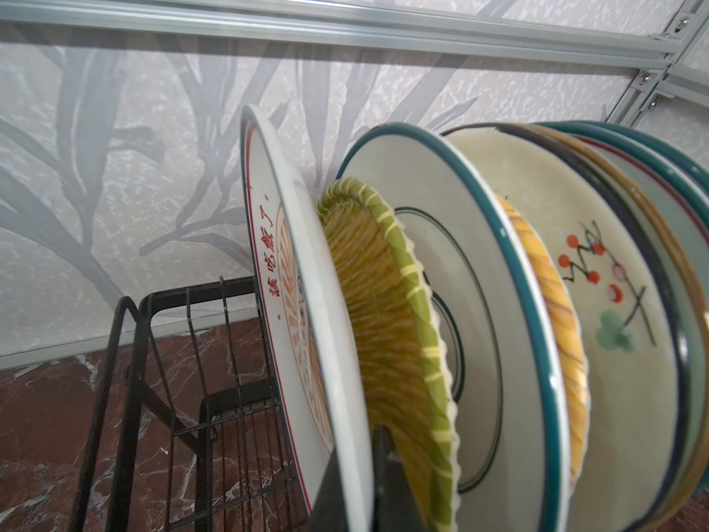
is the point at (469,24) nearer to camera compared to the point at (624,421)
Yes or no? no
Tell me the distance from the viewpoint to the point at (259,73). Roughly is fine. 316 mm
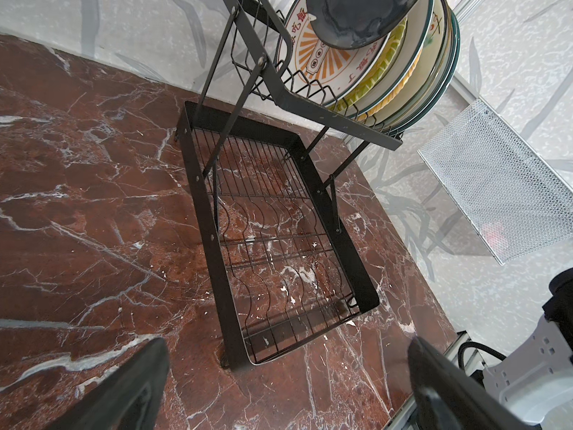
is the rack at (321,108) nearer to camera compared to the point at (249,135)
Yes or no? yes
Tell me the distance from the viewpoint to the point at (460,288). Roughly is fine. 716 mm
